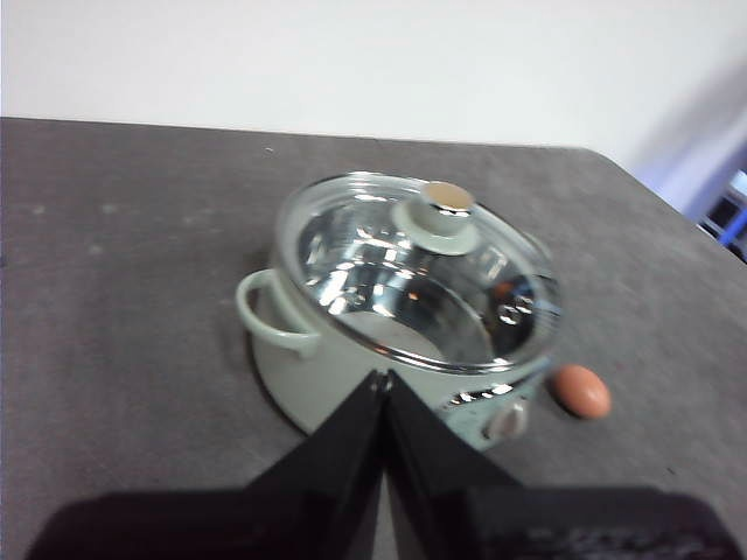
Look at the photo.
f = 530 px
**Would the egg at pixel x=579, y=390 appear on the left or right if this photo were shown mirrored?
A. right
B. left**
B.

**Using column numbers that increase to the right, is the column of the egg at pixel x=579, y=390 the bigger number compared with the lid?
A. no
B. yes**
B.

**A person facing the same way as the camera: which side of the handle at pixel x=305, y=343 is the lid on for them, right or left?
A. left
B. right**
B.

